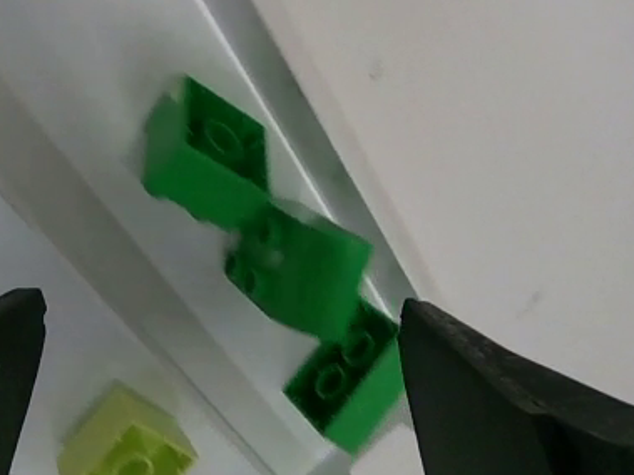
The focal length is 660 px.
Query: If this photo were turned upside down, which would then appear lower in it: the teal plastic brick @ (204, 163) or the dark green lego @ (298, 265)?
[A] the dark green lego
[B] the teal plastic brick
Result: [B] the teal plastic brick
Query: If this image loads line by line from the bottom up, which of the teal plastic brick @ (204, 163) or the dark green lego @ (298, 265) appears on screen first?
[A] the dark green lego
[B] the teal plastic brick
Result: [A] the dark green lego
